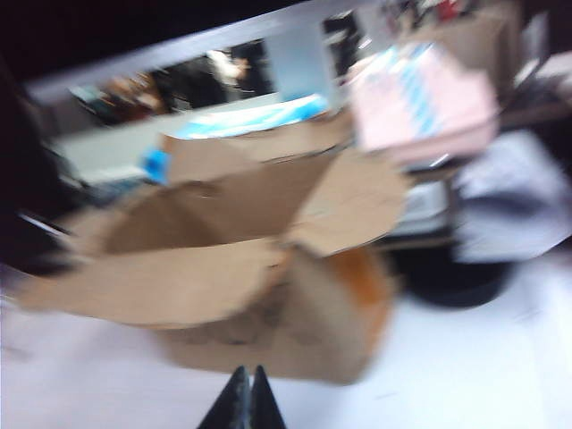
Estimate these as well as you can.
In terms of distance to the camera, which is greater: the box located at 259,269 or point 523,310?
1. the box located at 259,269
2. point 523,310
2. point 523,310

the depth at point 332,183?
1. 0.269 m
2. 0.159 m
1. 0.269 m

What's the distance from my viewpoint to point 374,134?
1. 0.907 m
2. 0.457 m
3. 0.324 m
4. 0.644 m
3. 0.324 m

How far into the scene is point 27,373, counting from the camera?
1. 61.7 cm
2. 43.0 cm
2. 43.0 cm

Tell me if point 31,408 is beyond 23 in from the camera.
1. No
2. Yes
1. No

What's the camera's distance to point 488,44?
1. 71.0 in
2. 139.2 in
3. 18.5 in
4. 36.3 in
3. 18.5 in

